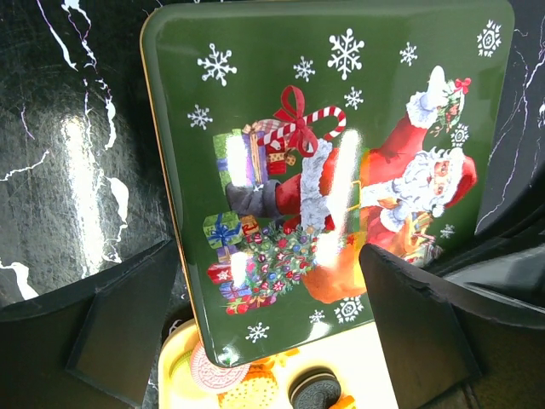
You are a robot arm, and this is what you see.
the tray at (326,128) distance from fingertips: 2.3 in
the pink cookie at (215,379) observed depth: 9.1 in
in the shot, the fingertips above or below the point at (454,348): above
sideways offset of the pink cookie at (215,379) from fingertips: 1.5 in to the left
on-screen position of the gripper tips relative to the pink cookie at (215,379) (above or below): above
